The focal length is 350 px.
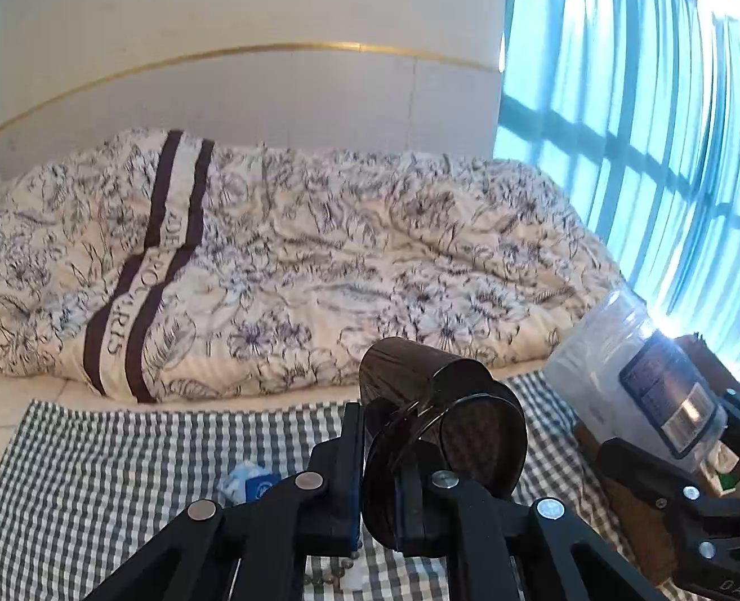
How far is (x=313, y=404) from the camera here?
44.9 cm

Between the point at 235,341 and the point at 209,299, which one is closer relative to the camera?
the point at 235,341

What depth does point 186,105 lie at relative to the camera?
889 mm

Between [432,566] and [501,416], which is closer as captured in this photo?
[501,416]

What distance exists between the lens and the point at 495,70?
997 mm

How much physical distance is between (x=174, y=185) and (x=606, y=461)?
0.826m

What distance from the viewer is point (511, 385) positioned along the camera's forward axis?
0.471 metres

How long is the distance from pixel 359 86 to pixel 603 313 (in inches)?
43.95

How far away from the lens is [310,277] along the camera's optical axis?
0.603m

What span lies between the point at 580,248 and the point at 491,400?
2.299 feet

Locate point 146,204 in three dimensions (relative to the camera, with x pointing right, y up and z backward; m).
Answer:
(-0.466, 0.209, -0.600)

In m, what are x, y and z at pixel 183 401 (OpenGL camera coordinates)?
(-0.274, -0.143, -0.441)

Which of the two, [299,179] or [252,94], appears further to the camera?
[252,94]

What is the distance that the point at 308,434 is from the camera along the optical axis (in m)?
0.408

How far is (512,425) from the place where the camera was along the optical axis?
10.3cm

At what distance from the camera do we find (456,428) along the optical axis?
0.097 meters

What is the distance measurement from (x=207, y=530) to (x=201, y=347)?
0.442 meters

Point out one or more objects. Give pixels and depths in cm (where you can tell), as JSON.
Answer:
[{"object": "checked cloth", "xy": [121, 480], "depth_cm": 30.8}, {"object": "blue tissue pack", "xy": [250, 489], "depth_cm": 31.5}, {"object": "cardboard box", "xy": [701, 362]}, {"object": "dark translucent cup", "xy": [442, 424]}, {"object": "bead bracelet", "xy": [329, 573]}, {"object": "flowered duvet", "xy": [284, 266], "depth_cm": 64.8}]
